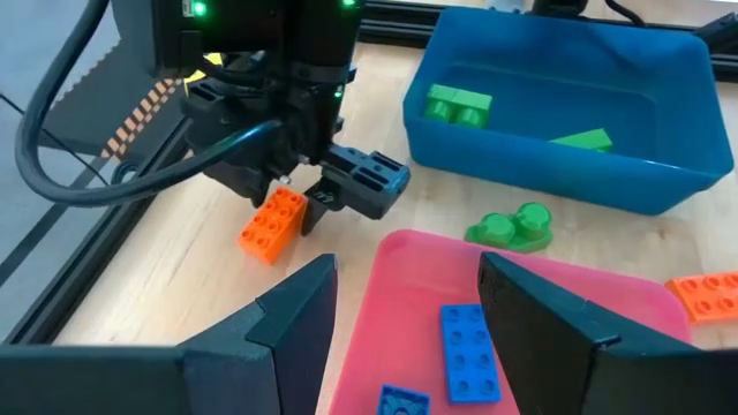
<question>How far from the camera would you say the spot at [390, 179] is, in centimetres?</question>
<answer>26.2 cm.</answer>
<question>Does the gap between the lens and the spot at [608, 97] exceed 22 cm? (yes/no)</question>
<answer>Yes.</answer>
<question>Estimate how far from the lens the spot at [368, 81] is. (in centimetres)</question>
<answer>44.6 cm.</answer>
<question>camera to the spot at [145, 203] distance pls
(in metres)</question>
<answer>0.353 m.</answer>
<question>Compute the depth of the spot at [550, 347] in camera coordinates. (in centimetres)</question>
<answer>6.9 cm.</answer>
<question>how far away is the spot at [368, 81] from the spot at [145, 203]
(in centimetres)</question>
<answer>27.4 cm.</answer>
